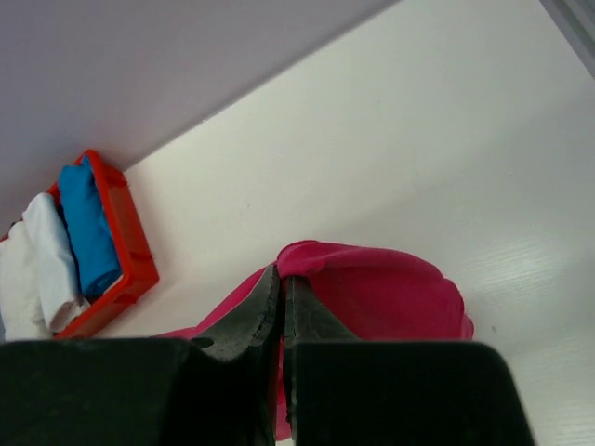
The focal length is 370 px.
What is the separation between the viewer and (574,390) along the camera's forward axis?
0.34 meters

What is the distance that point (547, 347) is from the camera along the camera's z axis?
0.36 meters

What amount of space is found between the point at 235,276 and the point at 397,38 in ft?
1.36

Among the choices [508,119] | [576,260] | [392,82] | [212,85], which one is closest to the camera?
[576,260]

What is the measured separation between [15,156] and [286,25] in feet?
1.71

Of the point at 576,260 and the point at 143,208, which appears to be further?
the point at 143,208

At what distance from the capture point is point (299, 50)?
576 mm

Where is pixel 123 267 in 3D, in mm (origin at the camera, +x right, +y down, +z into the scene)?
(-268, 63, 556)

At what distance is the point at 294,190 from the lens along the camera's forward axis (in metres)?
0.54

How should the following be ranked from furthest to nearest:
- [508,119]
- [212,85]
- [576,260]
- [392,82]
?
[212,85]
[392,82]
[508,119]
[576,260]

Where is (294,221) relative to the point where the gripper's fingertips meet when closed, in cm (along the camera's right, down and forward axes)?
(-0.2, -2.5, 37.6)

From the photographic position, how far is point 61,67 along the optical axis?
502 millimetres

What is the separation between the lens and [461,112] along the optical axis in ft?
1.49

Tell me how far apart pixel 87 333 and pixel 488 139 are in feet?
2.25

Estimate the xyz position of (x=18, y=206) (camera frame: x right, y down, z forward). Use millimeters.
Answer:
(-599, -40, 774)

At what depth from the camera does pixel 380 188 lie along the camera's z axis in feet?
1.57

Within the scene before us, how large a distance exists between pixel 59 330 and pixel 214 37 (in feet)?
1.77

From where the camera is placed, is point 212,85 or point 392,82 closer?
point 392,82

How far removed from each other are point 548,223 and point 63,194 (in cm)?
74.4

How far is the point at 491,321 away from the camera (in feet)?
1.27

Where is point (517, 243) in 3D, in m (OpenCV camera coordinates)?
(0.235, 0.020, 0.393)

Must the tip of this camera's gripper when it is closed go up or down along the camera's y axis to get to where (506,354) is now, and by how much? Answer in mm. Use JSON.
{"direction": "down", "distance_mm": 114}

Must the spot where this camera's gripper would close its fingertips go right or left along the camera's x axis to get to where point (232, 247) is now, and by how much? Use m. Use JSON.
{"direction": "left", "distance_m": 0.097}

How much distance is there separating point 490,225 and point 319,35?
375 millimetres

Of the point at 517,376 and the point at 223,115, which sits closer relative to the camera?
the point at 517,376

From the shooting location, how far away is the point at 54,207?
2.198 feet

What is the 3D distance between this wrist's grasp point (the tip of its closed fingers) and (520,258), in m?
0.34
